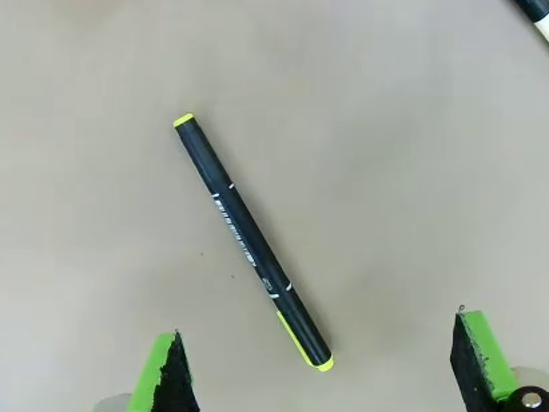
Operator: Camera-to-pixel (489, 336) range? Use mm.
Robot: 120 millimetres
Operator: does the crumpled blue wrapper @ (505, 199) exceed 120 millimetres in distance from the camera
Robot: no crumpled blue wrapper visible
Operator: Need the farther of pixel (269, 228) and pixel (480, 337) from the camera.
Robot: pixel (269, 228)
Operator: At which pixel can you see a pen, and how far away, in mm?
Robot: (251, 242), 206 millimetres
